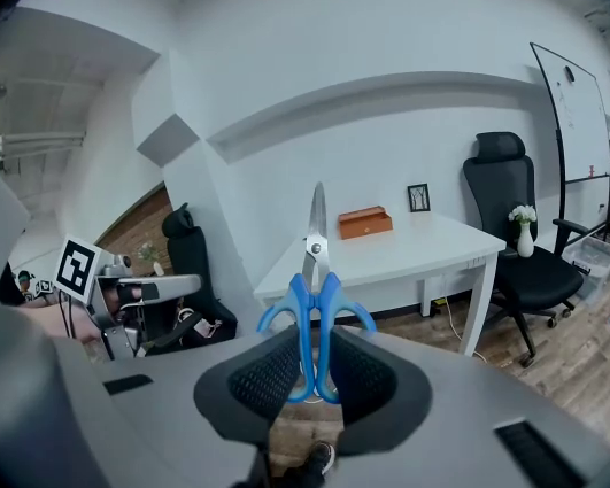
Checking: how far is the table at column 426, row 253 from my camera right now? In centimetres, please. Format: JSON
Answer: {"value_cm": 53.9}
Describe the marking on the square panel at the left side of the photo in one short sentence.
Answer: It has a black and white blocky pattern, like a fiducial tag.
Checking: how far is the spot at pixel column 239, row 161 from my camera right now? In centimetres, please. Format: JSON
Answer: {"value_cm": 115.3}
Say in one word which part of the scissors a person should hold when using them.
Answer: Handles
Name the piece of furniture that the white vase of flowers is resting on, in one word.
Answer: Chair
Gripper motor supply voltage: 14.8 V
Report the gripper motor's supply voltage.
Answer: 14.8 V
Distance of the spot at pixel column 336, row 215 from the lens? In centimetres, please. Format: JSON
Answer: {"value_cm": 116.7}
